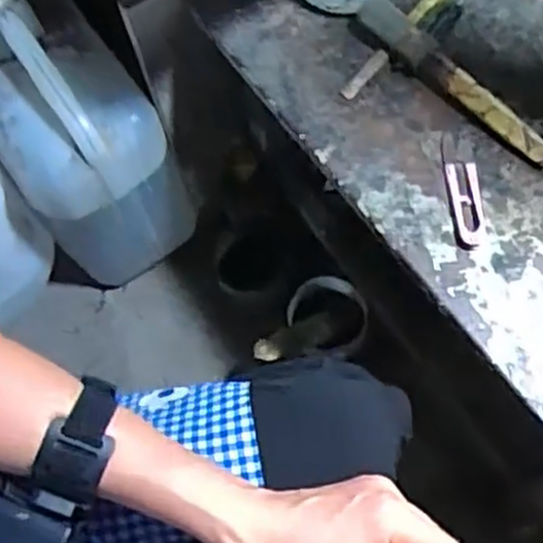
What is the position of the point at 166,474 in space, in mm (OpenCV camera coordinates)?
(-54, 105, 414)

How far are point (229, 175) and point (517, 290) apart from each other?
411 mm

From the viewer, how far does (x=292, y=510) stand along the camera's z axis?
41.2 centimetres

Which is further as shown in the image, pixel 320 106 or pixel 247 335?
pixel 247 335

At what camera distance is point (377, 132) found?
607mm

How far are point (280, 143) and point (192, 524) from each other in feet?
1.635

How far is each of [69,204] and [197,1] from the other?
235 mm

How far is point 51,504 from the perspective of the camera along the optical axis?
42.1cm

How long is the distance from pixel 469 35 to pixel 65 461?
0.462m

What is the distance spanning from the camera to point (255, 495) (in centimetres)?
42.3

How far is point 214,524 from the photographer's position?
16.04 inches

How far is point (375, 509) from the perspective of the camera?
1.303ft

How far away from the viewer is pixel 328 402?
0.521 meters

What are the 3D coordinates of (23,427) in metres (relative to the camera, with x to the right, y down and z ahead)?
(-0.129, 0.081, 0.413)

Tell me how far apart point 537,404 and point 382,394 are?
0.345 feet

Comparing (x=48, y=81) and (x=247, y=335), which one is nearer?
(x=48, y=81)

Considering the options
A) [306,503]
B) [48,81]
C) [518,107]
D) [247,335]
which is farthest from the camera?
[247,335]

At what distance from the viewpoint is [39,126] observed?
2.400ft

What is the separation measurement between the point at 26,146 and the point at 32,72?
6.9 cm

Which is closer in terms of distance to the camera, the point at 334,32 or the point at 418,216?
the point at 418,216

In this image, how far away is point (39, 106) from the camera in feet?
2.370

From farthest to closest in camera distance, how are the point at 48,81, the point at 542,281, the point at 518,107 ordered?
the point at 48,81, the point at 518,107, the point at 542,281

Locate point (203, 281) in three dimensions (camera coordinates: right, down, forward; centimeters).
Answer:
(-7.9, 1.2, 92.4)
